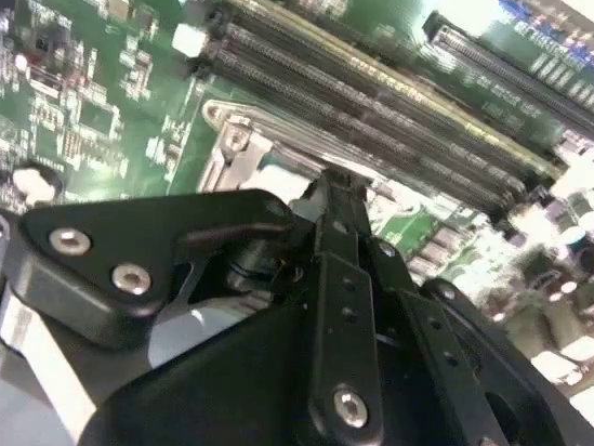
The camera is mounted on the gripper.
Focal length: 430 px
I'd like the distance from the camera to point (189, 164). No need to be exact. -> ~19 centimetres
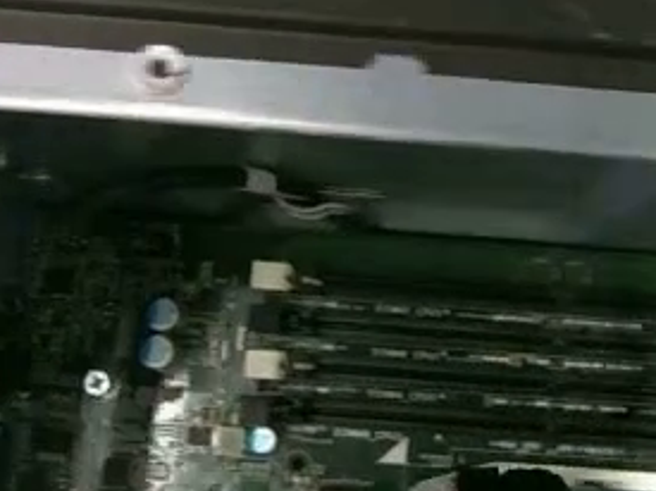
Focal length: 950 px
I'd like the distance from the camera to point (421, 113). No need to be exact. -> ~9 centimetres
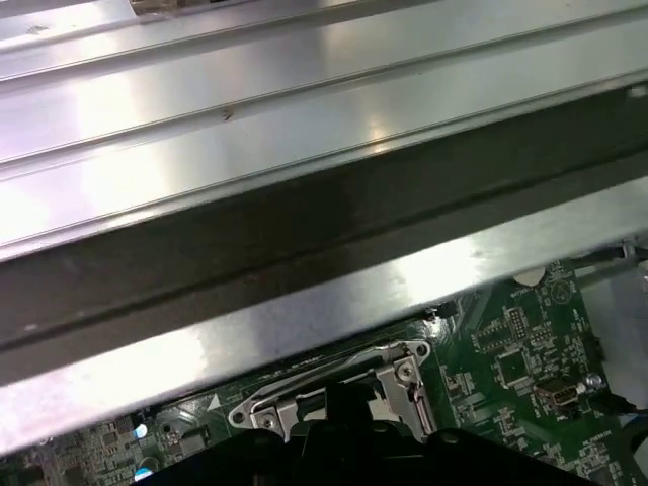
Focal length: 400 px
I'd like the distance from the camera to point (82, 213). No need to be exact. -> ~20 centimetres
